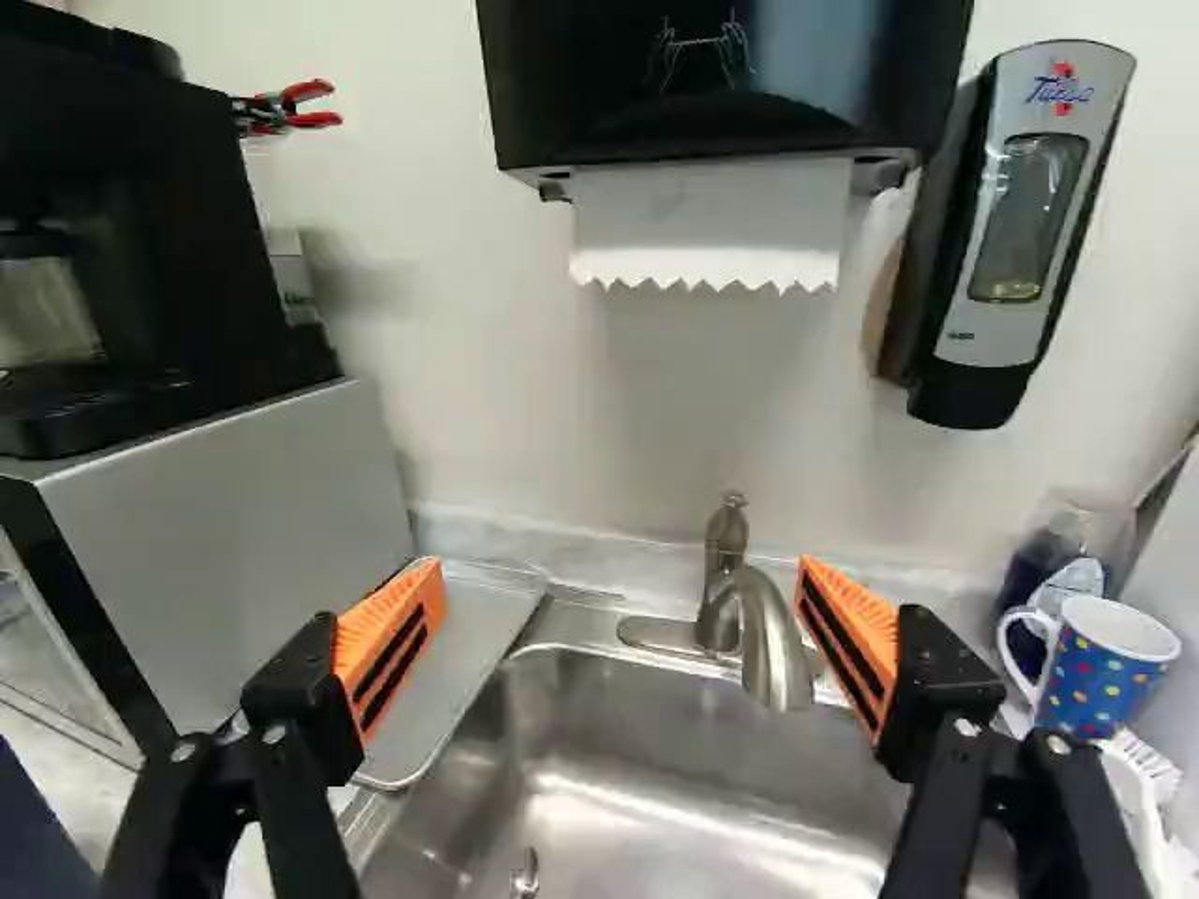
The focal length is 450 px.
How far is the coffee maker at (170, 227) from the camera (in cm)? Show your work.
Real span ~ 33.3 cm
Edges: (170, 47), (170, 426)
Apparent span = 426 - 47 = 379 px
Depth = focal length * real span / apparent span = 450 * 33.3 / 379 = 39.5 cm
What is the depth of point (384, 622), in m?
0.138
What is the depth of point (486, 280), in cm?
57.4
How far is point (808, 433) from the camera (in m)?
0.552
